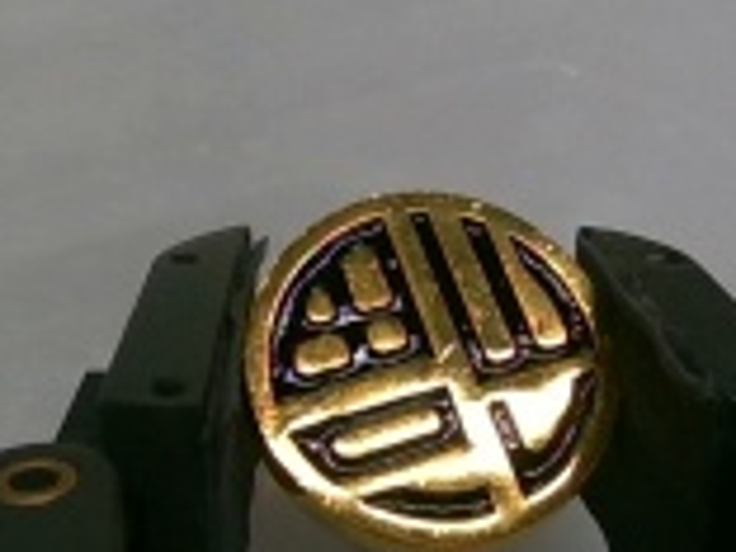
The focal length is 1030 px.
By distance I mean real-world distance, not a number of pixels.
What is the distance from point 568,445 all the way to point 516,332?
11mm

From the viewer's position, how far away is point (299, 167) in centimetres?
13.9

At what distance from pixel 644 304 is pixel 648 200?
0.058 metres

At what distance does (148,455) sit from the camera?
0.241ft

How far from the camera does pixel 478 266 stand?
0.309 ft

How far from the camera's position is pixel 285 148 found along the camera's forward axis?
0.140m

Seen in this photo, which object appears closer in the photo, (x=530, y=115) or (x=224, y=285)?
(x=224, y=285)

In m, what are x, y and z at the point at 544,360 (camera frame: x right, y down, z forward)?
(0.015, 0.007, 0.090)

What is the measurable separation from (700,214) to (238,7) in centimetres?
7.2

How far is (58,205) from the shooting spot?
134mm

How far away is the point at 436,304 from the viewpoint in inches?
3.62

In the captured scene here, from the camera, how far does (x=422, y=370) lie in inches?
3.50

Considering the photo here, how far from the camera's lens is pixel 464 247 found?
9.5cm

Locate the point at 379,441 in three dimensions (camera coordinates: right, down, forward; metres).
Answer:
(0.001, 0.014, 0.085)

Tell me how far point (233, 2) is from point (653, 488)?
9.8 centimetres

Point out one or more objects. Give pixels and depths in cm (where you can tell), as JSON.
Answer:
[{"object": "clear lid", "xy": [35, 49]}, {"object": "round gold knob", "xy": [426, 370], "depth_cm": 8.9}]

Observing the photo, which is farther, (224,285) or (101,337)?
(101,337)
